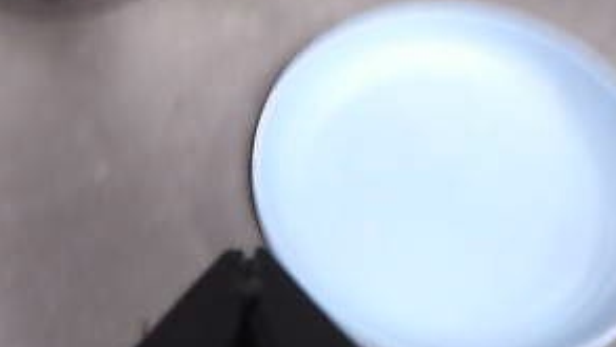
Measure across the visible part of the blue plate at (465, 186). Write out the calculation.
Physical size ~ 19.7 cm
Edge pixels: (319, 41), (615, 337)
Size in pixels = sqrt((615 - 319)**2 + (337 - 41)**2) = 419 px
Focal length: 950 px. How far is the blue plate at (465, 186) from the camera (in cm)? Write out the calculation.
Distance = focal length * physical size / size in pixels = 950 * 19.7 / 419 = 44.7 cm
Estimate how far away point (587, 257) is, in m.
0.450
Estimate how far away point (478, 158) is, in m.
0.478
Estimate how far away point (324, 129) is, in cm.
48.7
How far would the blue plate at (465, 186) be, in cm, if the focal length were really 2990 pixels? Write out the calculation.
Distance = focal length * physical size / size in pixels = 2990 * 19.7 / 419 = 140.6 cm
